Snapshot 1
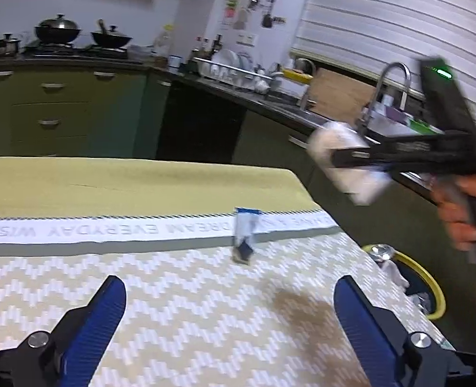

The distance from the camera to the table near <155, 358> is 208 mm.
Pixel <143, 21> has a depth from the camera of 2006 mm.
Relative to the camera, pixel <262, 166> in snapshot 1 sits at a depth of 1268 mm.
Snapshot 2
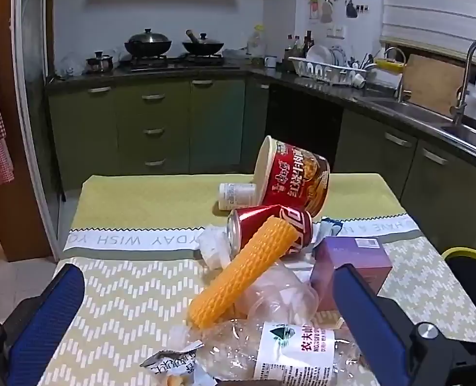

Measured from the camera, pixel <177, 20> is 1985 mm away.
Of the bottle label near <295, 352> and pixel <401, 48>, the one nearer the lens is the bottle label near <295, 352>.
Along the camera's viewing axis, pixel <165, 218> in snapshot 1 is 396 mm out.
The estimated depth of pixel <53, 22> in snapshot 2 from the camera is 1568 mm.
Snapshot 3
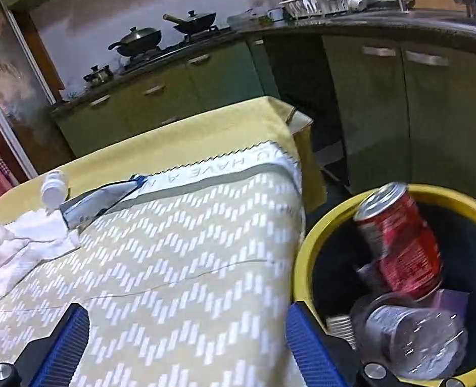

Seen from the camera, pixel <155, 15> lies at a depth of 1985 mm.
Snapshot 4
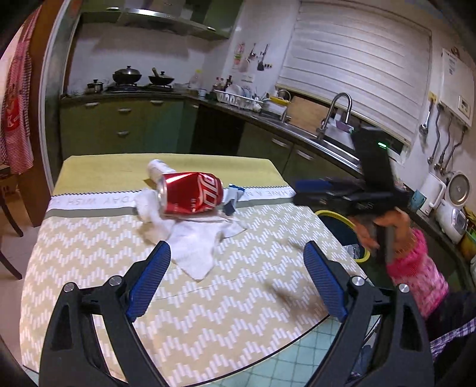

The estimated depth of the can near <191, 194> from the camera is 302 mm.
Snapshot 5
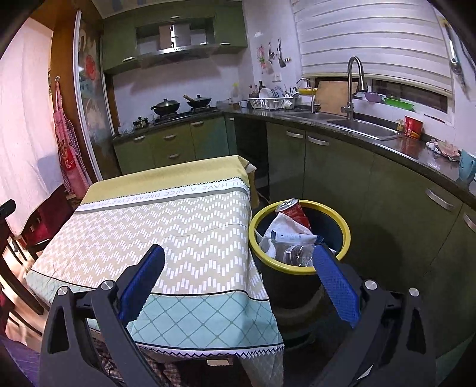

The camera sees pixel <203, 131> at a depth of 1888 mm.
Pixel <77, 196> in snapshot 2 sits 1755 mm from the camera.
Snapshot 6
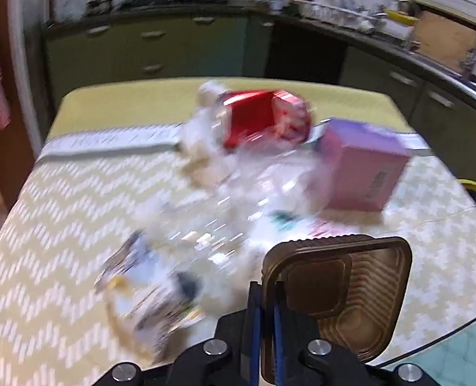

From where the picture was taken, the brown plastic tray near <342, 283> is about 124 mm away.
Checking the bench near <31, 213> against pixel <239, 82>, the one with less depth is the bench near <31, 213>.
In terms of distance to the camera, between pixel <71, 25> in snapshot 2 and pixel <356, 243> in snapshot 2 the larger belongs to pixel <71, 25> in snapshot 2.
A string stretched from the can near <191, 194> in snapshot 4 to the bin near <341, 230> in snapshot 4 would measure 546 mm.
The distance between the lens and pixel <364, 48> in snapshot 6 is 1007 mm.
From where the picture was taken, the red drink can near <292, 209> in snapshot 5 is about 413 mm away.
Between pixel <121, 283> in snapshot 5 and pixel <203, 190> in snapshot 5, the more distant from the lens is pixel <203, 190> in snapshot 5.
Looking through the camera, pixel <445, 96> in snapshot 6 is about 758 mm away.
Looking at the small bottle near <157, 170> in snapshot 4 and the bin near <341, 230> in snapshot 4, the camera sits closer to the small bottle.
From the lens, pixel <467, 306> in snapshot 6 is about 193 mm away.
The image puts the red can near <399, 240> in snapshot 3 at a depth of 263 mm.
